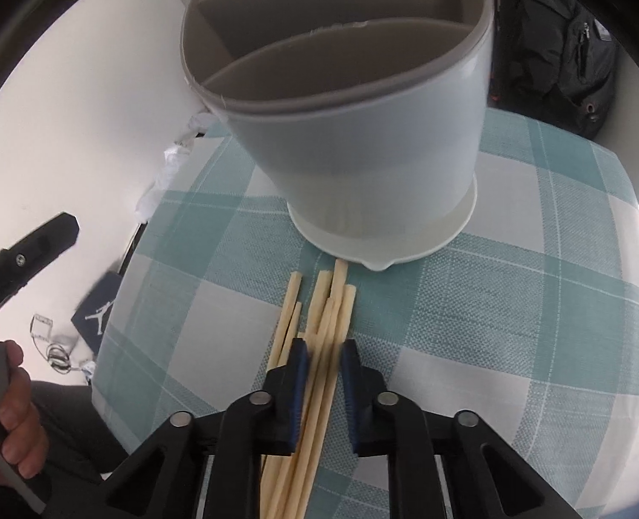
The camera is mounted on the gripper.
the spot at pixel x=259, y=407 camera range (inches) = 3
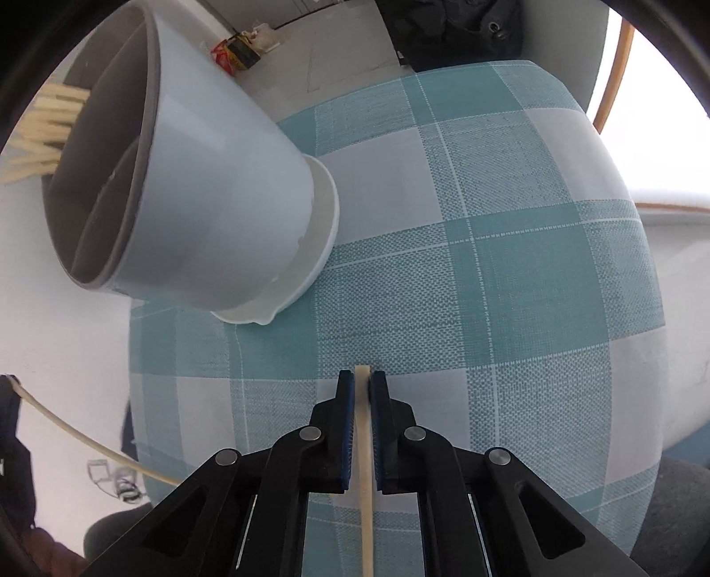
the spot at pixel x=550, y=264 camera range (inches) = 4
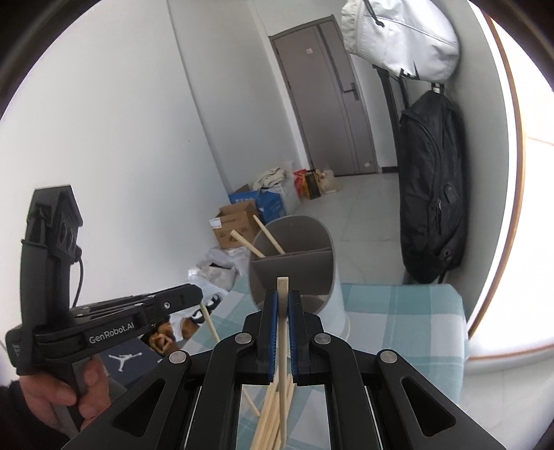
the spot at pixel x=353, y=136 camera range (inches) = 82
